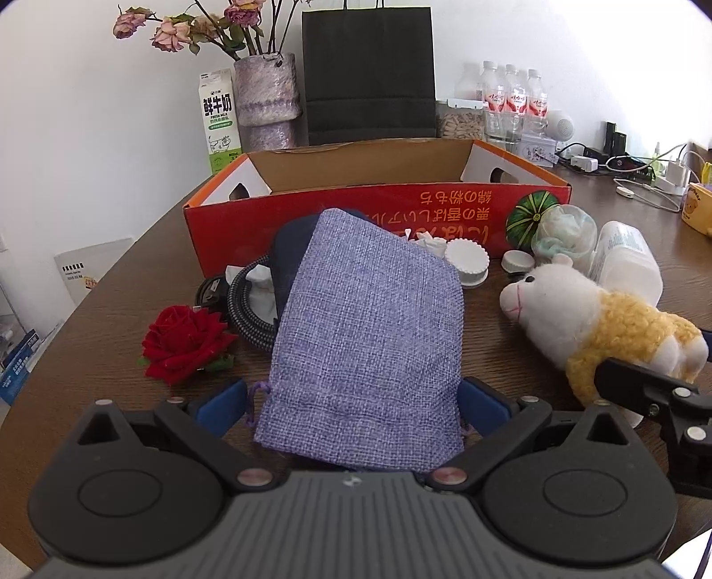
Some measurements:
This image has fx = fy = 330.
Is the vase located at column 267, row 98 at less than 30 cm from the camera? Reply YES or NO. NO.
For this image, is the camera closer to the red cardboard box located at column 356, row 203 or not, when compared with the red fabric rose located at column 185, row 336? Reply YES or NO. NO.
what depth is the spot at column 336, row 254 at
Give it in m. 0.182 m.
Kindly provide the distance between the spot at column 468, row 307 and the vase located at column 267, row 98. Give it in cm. 56.0 cm.
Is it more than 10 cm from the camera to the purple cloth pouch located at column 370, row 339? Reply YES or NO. YES.
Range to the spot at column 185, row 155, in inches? 27.7 in.
